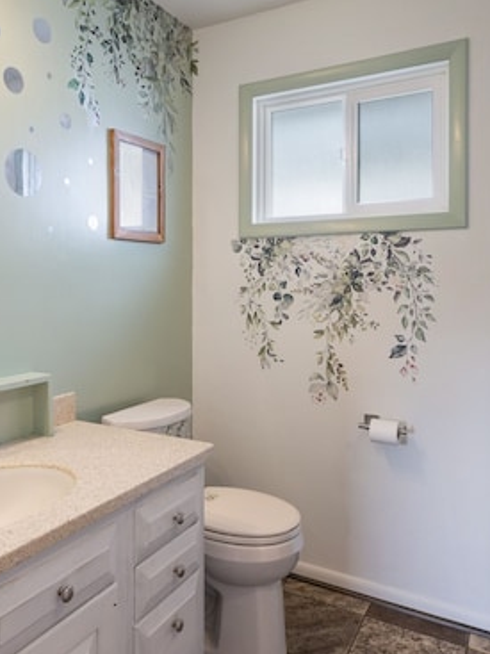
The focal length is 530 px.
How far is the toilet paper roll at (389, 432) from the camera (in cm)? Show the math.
Edge pixels: (367, 428), (408, 434)
True size ≈ 15.5 cm
Size in the image = sqrt((408 - 367)^2 + (434 - 428)^2) = 41 px
Distance = focal length * true size / size in the image = 530 * 15.5 / 41 = 200.4 cm
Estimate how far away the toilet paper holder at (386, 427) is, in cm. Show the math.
Edge pixels: (357, 425), (408, 438)
True size ≈ 20.0 cm
Size in the image = sqrt((408 - 357)^2 + (438 - 425)^2) = 53 px
Distance = focal length * true size / size in the image = 530 * 20.0 / 53 = 200.0 cm
